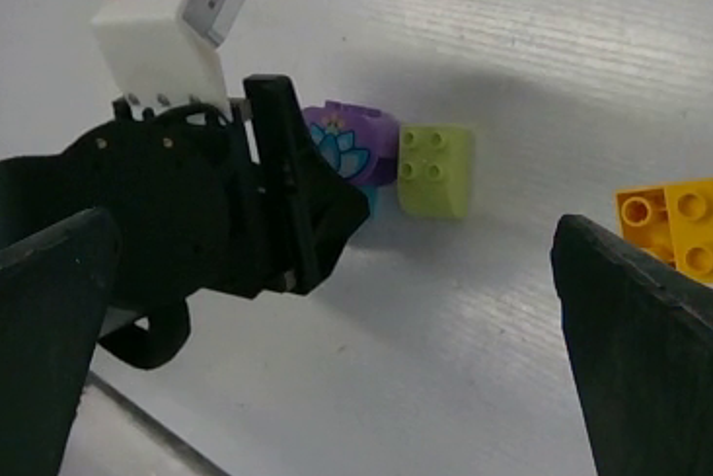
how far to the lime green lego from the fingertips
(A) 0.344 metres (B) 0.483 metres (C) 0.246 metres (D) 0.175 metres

C

